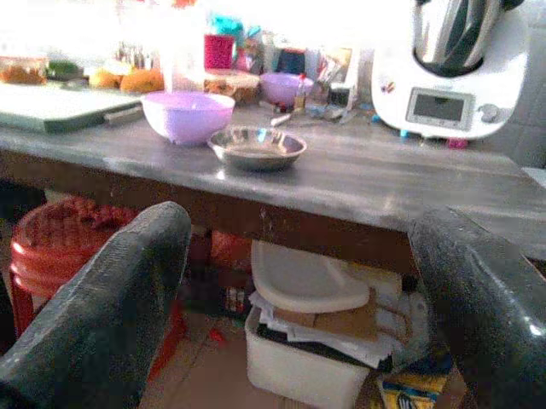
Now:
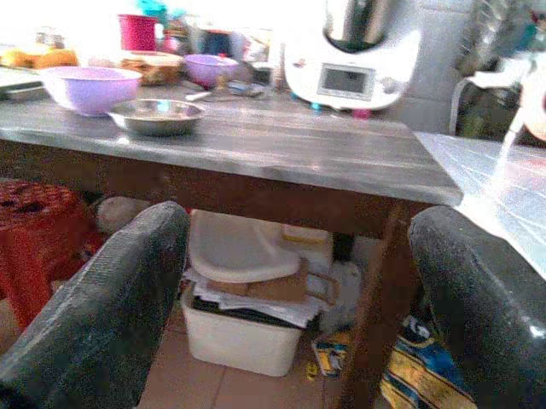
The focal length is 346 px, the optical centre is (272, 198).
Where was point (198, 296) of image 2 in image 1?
[264, 325]
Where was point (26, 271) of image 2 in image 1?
hidden
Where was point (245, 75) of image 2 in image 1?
[319, 95]
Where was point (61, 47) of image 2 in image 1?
[143, 66]
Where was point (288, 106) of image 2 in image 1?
[371, 132]
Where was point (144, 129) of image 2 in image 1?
[246, 164]
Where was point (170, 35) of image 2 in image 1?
[243, 52]
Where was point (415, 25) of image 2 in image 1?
[522, 47]
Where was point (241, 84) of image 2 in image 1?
[319, 106]
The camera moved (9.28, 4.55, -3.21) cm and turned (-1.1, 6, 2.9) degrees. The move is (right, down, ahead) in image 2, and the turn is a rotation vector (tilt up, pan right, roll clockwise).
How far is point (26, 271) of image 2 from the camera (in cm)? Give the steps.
Same point in image 1: hidden, so can't triangulate
Depth by eye ≈ 71.2 cm
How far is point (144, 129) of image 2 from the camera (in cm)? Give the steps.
Same point in image 1: (246, 164)
Lens distortion: small
Without the rotation = (246, 164) rotated by (1.1, -6, -2.9) degrees = (207, 159)
Parallax in x = 207 − 144 = 63 px
Pixels from centre = 207 − 272 = -65 px
Depth = (focal length × move right − pixels from centre × move ahead) ÷ parallax = (346 × 9.28 − (-65) × (-3.21)) ÷ 63 = (3210.88 − 208.65) ÷ 63 = 3002.23 ÷ 63 = 47.7 cm
